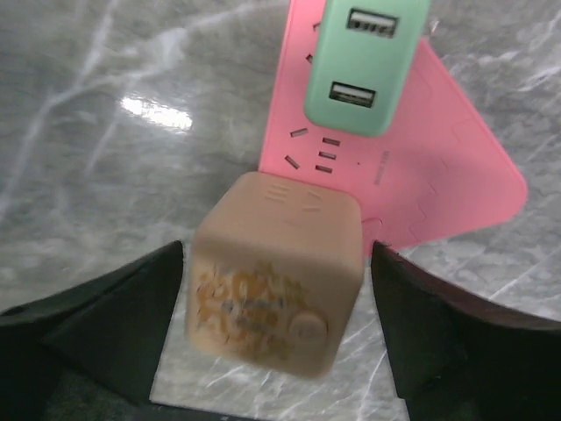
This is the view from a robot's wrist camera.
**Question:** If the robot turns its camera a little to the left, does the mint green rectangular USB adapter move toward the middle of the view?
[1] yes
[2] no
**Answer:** [2]

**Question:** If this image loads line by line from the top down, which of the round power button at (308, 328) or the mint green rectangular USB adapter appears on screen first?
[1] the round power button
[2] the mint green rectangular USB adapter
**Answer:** [2]

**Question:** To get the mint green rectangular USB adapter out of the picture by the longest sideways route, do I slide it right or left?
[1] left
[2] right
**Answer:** [1]

